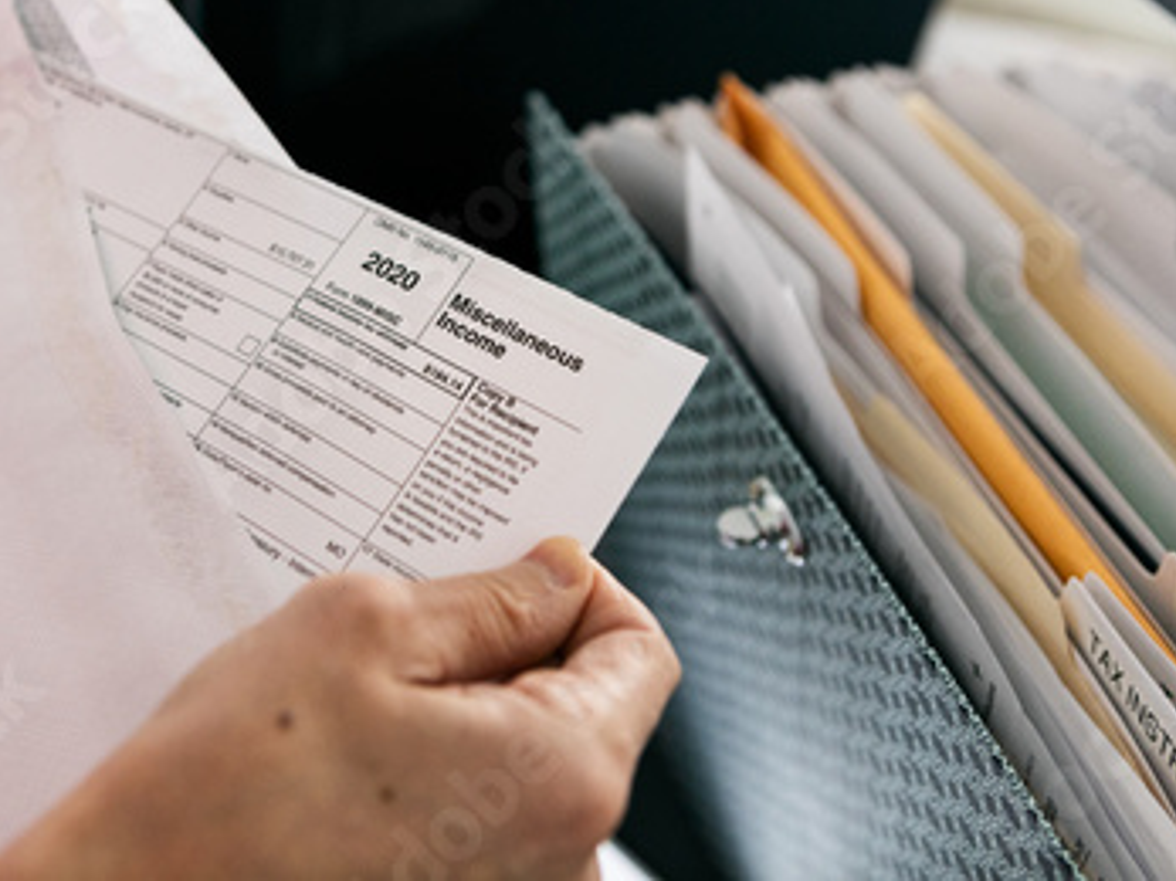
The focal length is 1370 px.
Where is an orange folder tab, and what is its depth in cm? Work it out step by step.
Pixel: (923, 354)
Edges: (726, 76), (1147, 625)
Apparent size = sqrt((1147 - 726)^2 + (625 - 76)^2) = 692 px
True size ≈ 20.0 cm
Depth = focal length * true size / apparent size = 1370 * 20.0 / 692 = 39.6 cm
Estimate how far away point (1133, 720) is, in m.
0.34
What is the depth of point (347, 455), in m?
0.37
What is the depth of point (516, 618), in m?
0.34
